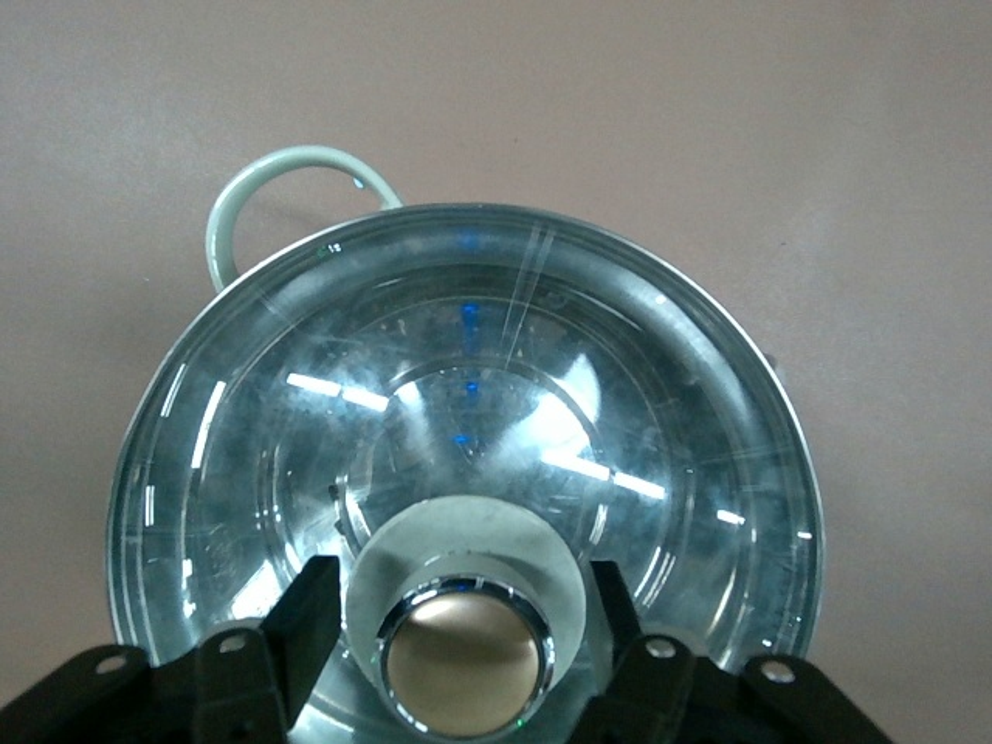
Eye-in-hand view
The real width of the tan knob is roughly four centimetres.
